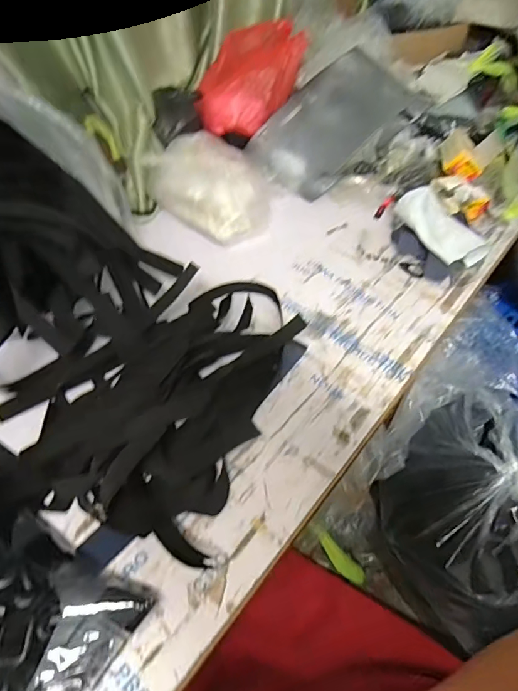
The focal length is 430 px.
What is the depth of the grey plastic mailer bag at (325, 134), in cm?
89.1
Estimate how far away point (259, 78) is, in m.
0.83
